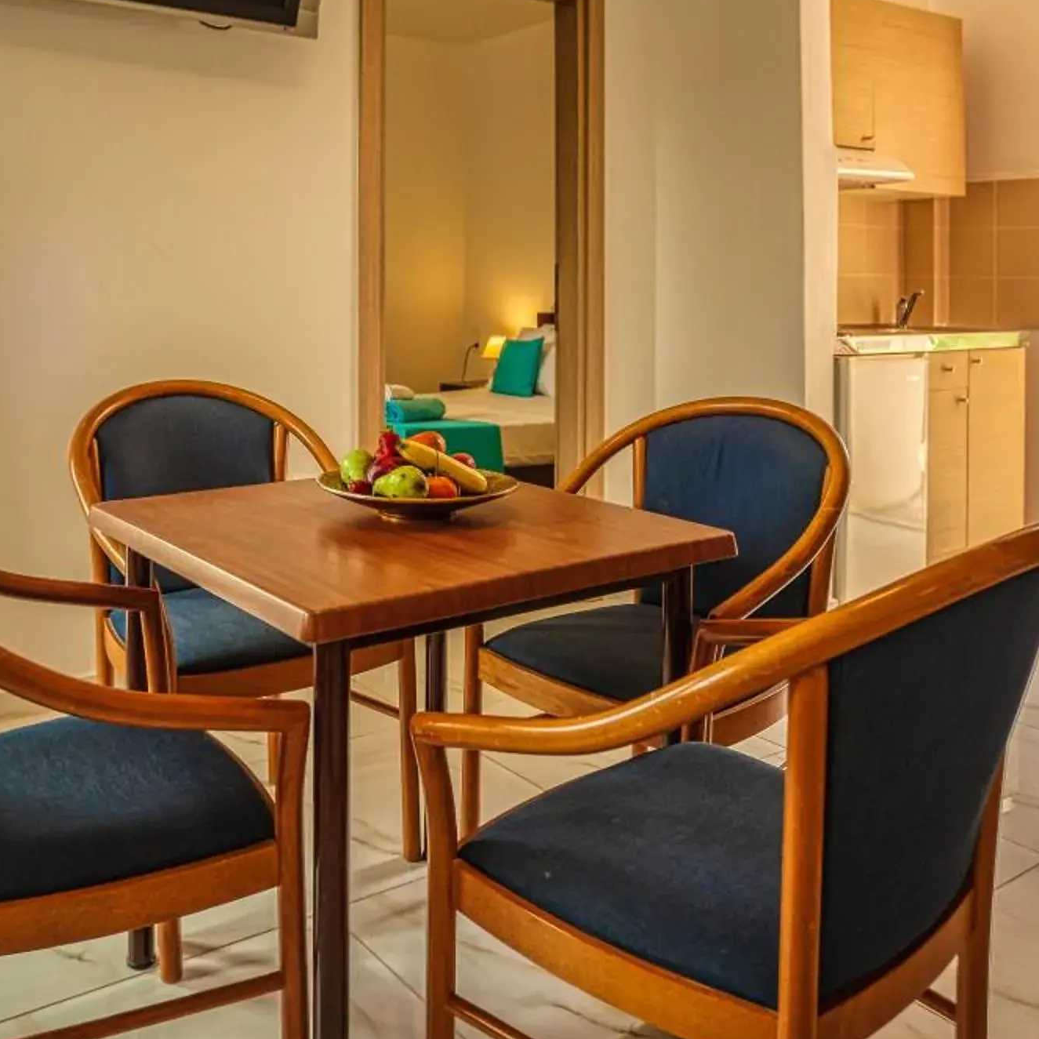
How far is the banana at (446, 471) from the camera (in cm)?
191.9
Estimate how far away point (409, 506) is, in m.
1.839
